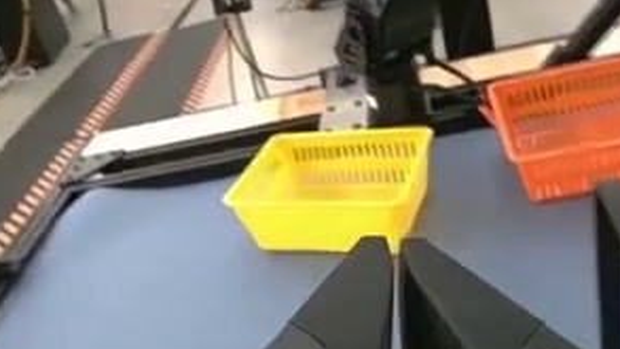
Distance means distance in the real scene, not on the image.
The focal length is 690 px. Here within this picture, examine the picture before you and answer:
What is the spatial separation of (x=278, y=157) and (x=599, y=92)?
0.959 ft

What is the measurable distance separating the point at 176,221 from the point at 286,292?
17.6cm

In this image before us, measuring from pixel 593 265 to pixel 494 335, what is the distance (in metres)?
0.431

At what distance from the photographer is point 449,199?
0.573m

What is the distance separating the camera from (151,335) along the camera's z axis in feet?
1.726

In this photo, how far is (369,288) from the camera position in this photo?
84 mm

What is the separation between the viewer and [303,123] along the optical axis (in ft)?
2.431

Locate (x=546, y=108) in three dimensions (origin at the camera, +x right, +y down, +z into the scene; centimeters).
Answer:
(21.0, -5.8, 59.8)

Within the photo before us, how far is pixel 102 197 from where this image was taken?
0.740 metres

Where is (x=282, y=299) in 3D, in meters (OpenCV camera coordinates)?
(-0.020, 0.093, 0.522)

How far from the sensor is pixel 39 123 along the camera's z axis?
303.6 cm

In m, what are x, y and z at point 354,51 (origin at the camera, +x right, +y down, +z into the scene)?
(0.043, -0.118, 0.651)

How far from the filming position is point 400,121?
675 mm

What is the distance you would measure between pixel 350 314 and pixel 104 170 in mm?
740

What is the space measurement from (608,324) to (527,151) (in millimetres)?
323

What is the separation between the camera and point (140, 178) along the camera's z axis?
739mm

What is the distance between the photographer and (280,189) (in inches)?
24.81

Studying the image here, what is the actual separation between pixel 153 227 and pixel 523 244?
345mm
